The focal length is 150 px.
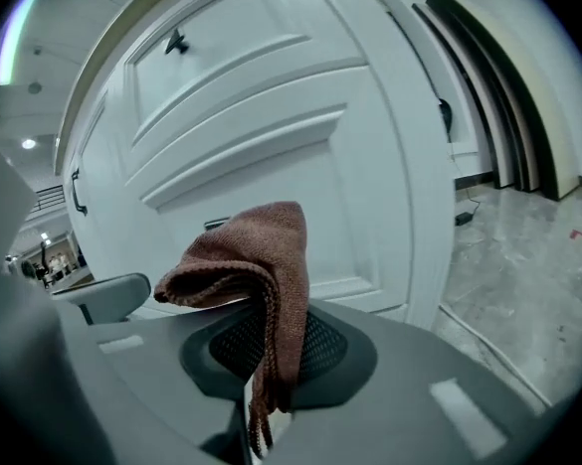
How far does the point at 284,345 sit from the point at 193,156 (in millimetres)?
158

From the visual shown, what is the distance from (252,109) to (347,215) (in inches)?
4.32

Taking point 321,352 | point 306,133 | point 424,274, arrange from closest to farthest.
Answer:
point 321,352
point 306,133
point 424,274

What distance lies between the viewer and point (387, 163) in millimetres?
93

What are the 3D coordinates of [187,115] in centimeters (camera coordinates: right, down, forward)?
(-9.4, -10.5, 9.7)

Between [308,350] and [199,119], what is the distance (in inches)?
7.51

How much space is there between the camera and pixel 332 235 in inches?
4.83

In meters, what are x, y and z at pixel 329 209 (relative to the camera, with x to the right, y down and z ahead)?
(0.031, -0.018, 0.115)

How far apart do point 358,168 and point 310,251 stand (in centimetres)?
7.8

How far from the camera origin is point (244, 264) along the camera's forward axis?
7.5 centimetres

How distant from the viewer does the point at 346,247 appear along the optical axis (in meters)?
0.125

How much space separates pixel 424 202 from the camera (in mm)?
97

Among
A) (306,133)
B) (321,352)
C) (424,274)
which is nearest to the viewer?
(321,352)

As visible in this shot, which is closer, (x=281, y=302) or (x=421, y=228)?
(x=281, y=302)

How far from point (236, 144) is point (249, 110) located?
0.028 meters

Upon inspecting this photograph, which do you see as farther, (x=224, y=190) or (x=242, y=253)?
(x=224, y=190)

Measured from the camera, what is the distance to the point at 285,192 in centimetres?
11.5

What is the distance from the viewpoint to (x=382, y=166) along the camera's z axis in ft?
0.309

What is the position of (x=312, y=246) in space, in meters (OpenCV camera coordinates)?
(0.019, 0.013, 0.129)

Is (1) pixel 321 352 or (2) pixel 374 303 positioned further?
(2) pixel 374 303

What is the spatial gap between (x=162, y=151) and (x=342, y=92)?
169mm

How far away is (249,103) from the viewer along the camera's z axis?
88mm

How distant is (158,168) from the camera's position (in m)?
0.115
